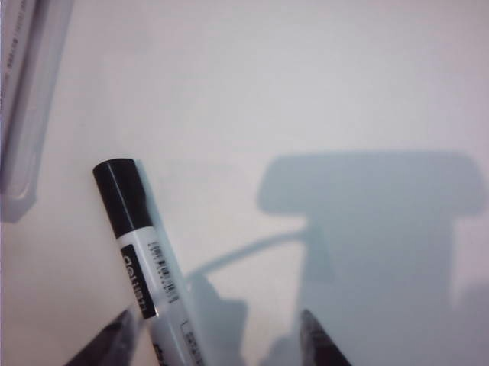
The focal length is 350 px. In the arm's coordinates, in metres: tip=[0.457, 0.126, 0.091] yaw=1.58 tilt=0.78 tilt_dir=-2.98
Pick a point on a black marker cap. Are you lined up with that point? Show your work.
Black marker cap: at (116, 175)
Where the gripper would land if lowered vertically: (241, 300)
Gap right in the picture ≈ -0.049 m
Gap up in the picture ≈ 0.047 m
Picture right, in the arm's axes = (cos(yaw), sin(yaw)) = (cos(1.58), sin(1.58)) = (-0.009, 1.000)
Picture up, in the arm's axes = (-sin(yaw), cos(yaw)) = (-1.000, -0.009)
Move = gap right * picture right + gap up * picture up = -0.049 * (-0.009, 1.000) + 0.047 * (-1.000, -0.009) = (-0.047, -0.049) m
Goal = tip + move = (0.457, 0.126) + (-0.047, -0.049) = (0.410, 0.077) m
Length of the move = sqrt((-0.047)^2 + (-0.049)^2) = 0.068 m
Lined up (within 0.02 m)? 0.068 >= 0.02, so no
